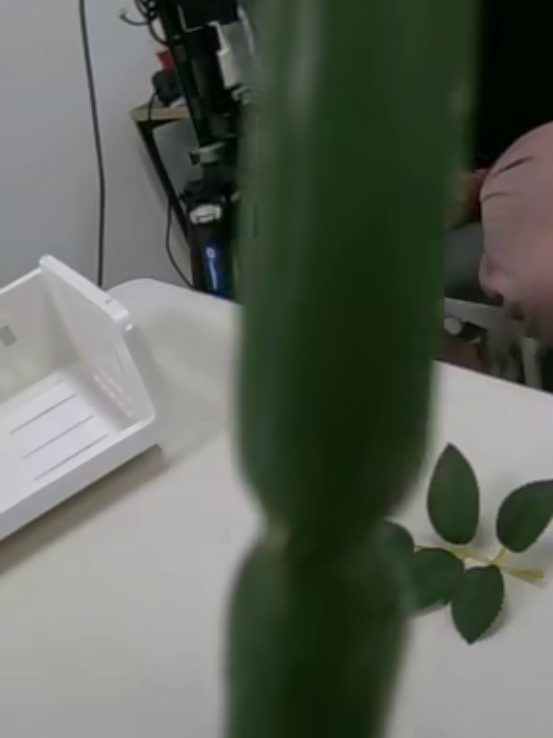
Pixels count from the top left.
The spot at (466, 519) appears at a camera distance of 16.9 in.
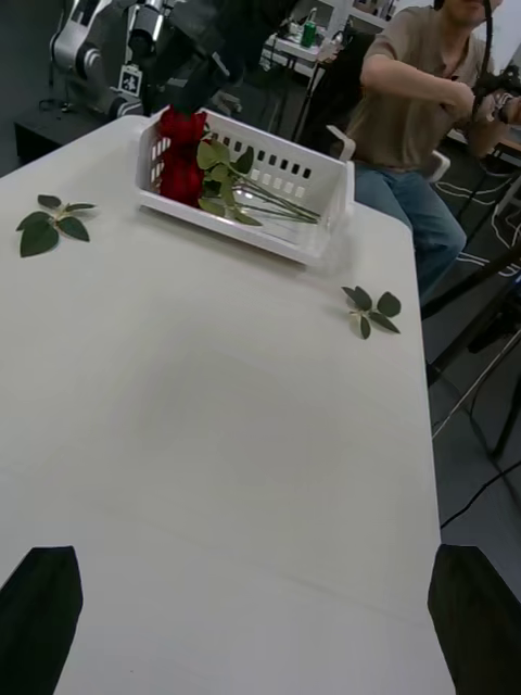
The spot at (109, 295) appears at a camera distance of 22.0 in.
